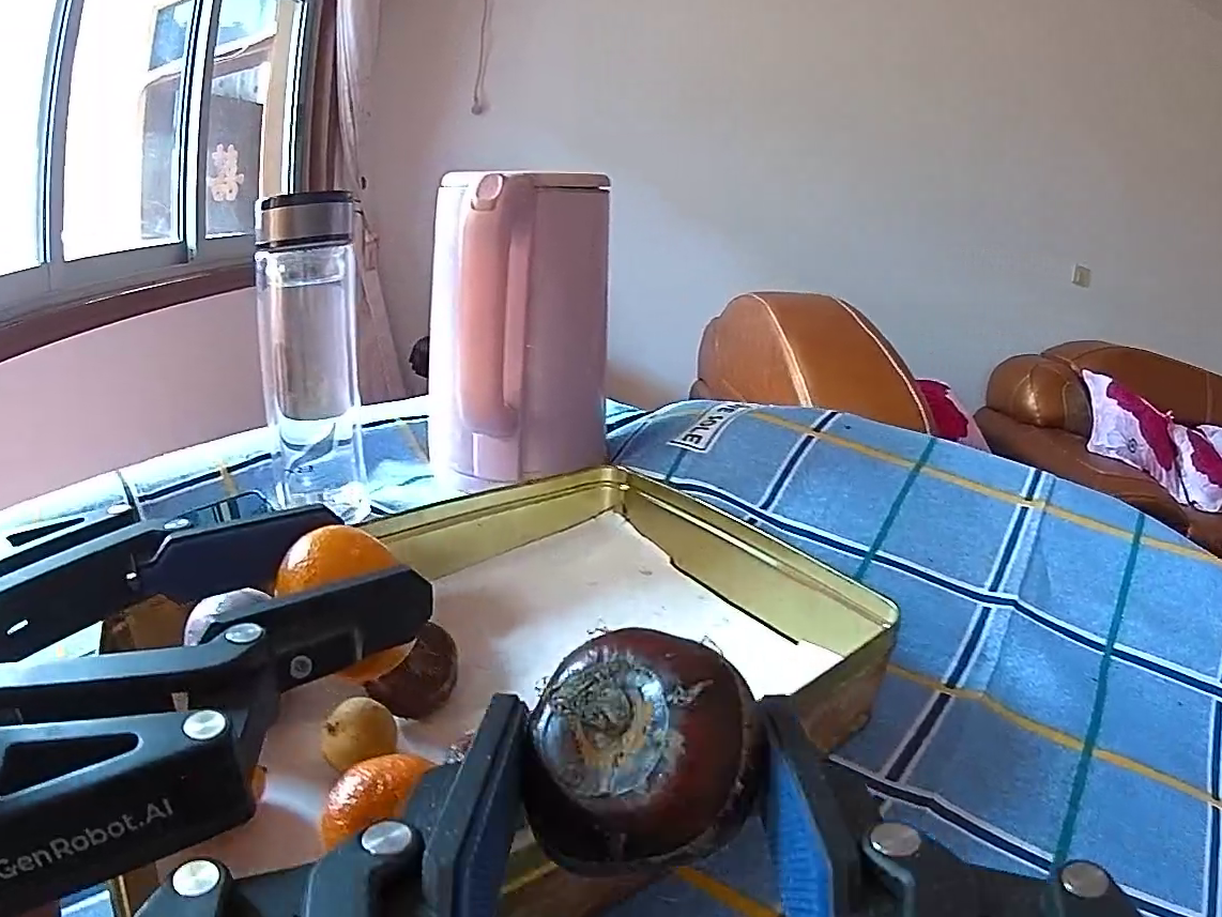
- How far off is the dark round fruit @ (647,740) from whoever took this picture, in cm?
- roughly 9.9 cm
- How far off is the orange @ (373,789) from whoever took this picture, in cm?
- roughly 15.7 cm
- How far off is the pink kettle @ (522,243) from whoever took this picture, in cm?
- roughly 35.3 cm
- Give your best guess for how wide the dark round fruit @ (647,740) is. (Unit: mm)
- roughly 38 mm
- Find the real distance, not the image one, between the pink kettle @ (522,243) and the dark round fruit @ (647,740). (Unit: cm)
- roughly 33.5 cm
